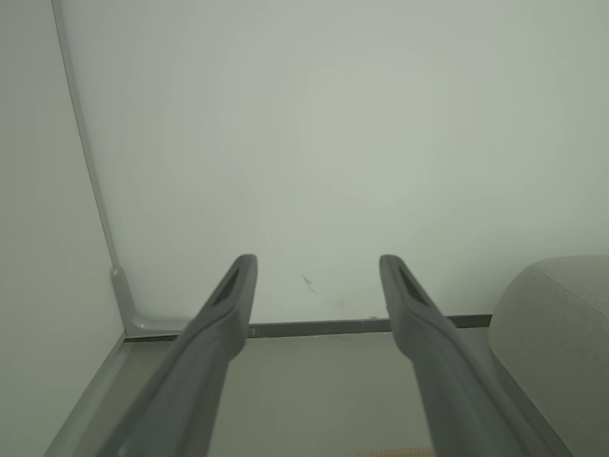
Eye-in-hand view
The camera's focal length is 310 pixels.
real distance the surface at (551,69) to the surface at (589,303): 564 millimeters
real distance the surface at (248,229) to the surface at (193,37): 456 millimeters
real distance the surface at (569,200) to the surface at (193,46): 1054 millimeters
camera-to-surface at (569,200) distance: 810 millimeters
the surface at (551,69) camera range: 696 millimeters
